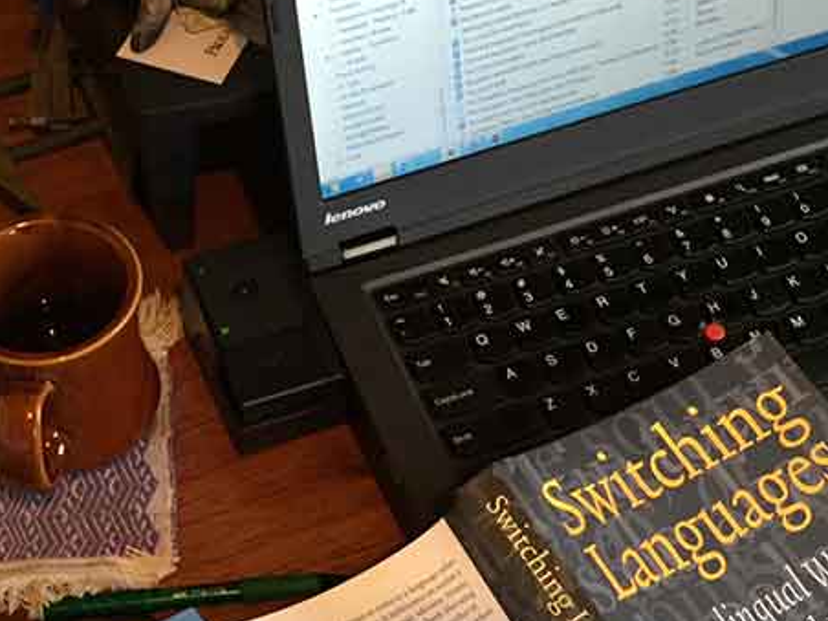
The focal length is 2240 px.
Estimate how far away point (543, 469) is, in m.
0.964
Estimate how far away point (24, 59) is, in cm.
117.2
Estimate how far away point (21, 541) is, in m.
1.015
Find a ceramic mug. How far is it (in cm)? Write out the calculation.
Location: (55, 347)
Endpoints: (44, 218), (66, 471)
Apparent span = √((66 - 44)² + (471 - 218)²) = 254 px
True span ≈ 11.3 cm
Depth = focal length × true span / apparent span = 2240 × 11.3 / 254 = 99.7 cm
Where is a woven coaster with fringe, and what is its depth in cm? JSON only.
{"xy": [59, 522], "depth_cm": 101.9}
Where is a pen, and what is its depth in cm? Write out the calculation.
Location: (187, 598)
Endpoints: (41, 616), (345, 579)
Apparent span = √((345 - 41)² + (616 - 579)²) = 306 px
True span ≈ 13.5 cm
Depth = focal length × true span / apparent span = 2240 × 13.5 / 306 = 98.8 cm
